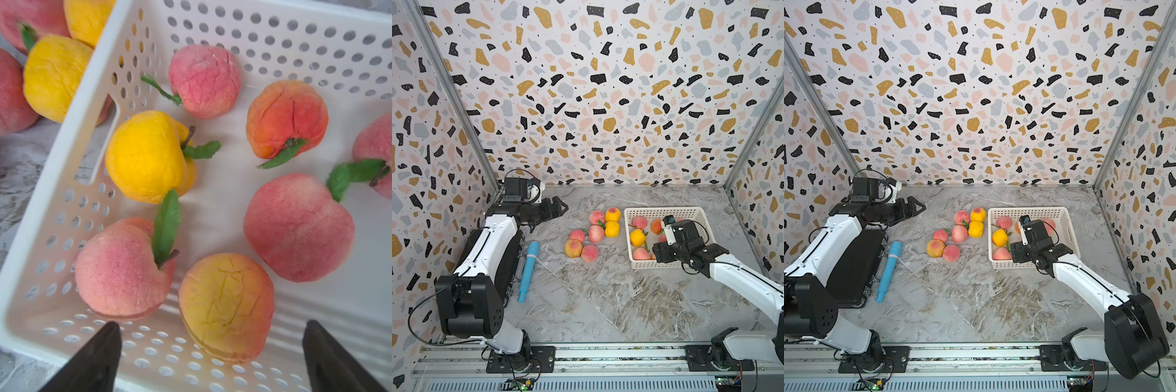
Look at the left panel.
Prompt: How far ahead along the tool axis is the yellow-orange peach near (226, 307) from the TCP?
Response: Approx. 3.7 centimeters.

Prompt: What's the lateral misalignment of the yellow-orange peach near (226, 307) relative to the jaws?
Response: Right by 0.8 centimeters.

